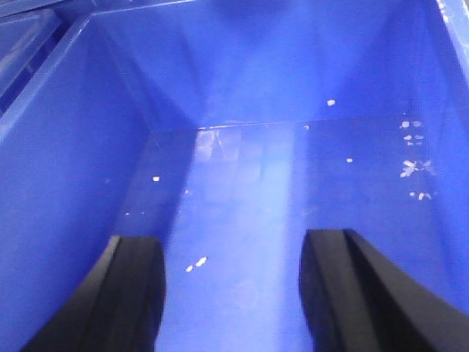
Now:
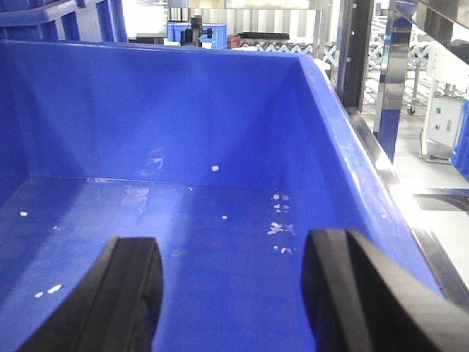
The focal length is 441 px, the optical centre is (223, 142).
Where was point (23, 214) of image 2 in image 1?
[156, 179]
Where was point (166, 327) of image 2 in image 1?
hidden
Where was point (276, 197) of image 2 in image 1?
[405, 125]
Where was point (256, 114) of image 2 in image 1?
[374, 40]
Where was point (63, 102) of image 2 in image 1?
[163, 62]
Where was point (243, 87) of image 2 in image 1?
[355, 13]
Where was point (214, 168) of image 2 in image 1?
[330, 103]
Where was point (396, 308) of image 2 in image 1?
on the gripper
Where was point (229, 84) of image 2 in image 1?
[337, 12]
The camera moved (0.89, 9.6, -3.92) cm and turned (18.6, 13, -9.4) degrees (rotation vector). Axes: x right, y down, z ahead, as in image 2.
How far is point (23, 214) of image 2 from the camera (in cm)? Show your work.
Same point in image 1: (156, 179)
Lens distortion: small
With the camera's turn undone = (156, 179) rotated by (-18.6, -13, 9.4) degrees = (18, 318)
Shift in y = 318 − 214 = 104 px
Pixels from centre = 318 − 142 = 176 px
Depth = (focal length × move down − pixels from centre × move ahead) ÷ shift = (441 × 9.6 − 176 × (-3.92)) ÷ 104 = (4233.6 − (-689.92)) ÷ 104 = 4923.52 ÷ 104 = 47.3 cm
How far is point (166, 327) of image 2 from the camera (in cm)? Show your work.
Same point in image 1: hidden, so can't triangulate
Depth by eye ≈ 34.7 cm
